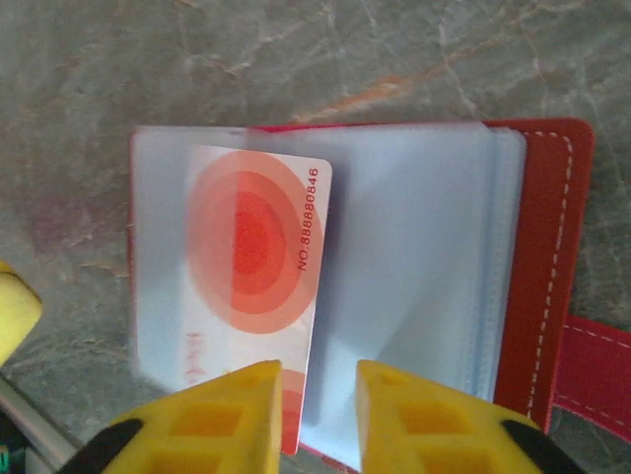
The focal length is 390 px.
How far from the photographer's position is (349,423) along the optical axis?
0.362 feet

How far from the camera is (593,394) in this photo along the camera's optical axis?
0.083 meters

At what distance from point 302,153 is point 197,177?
3.6cm

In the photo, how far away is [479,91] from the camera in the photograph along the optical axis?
9.2 centimetres

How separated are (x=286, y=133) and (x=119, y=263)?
0.385ft

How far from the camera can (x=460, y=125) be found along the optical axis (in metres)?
0.089

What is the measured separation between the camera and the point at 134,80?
16.6cm

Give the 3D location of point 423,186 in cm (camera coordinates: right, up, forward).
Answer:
(2.5, 1.2, 9.3)

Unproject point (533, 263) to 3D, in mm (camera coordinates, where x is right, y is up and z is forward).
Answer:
(47, -6, 84)

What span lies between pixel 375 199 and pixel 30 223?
0.237 m

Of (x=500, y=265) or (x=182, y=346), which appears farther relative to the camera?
(x=182, y=346)

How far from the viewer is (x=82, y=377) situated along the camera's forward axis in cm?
21.5

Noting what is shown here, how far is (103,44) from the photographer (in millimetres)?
177

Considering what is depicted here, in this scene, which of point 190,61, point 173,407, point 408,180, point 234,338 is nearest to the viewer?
point 173,407

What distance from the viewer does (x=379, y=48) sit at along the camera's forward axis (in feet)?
0.342

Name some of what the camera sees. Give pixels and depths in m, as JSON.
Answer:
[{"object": "pale card", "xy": [251, 258], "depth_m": 0.110}, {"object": "red card holder", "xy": [537, 247], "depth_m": 0.084}, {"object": "grey marbled table", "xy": [325, 50], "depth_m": 0.113}]

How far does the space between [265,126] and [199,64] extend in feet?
0.136
